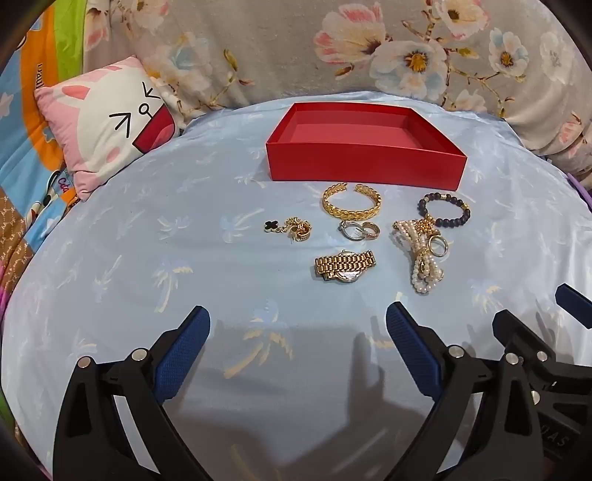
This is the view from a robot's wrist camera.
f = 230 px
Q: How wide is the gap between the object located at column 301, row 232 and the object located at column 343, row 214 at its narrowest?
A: approx. 2.6 cm
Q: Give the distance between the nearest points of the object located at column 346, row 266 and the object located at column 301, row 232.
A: approx. 3.3 cm
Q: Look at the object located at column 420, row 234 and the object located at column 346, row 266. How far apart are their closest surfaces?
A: approx. 2.7 cm
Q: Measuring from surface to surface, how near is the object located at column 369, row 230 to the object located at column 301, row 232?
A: approx. 2.6 cm
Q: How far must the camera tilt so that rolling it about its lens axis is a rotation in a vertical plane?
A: approx. 45°
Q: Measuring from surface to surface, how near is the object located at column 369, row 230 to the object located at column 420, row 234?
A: approx. 1.3 cm
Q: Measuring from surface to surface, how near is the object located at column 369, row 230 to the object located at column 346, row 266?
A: approx. 2.2 cm
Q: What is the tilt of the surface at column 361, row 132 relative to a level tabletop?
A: approx. 4°
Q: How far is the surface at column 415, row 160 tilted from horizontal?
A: approx. 89°
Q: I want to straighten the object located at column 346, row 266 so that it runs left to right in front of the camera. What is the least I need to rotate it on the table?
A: approx. 11°
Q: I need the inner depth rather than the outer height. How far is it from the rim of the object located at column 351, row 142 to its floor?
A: approx. 4.7 cm
